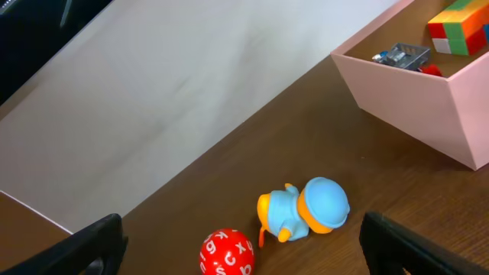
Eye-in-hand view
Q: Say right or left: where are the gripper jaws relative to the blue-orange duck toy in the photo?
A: Left
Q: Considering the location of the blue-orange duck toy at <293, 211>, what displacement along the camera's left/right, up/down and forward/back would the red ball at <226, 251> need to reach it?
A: 73 mm to the right, 40 mm up, 12 mm forward
